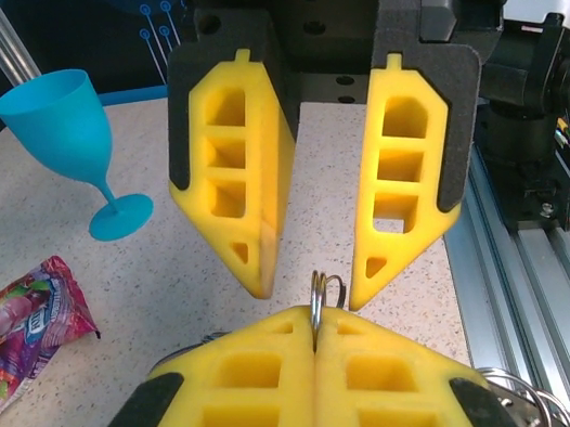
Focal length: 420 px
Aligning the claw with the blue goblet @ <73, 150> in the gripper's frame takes 0.226 meters to the left and 0.081 meters down.
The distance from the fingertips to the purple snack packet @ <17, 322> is 0.354 meters.
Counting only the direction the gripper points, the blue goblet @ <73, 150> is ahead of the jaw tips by 0.285 meters.
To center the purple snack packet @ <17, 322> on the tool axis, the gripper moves 0.242 meters to the left and 0.187 meters down.
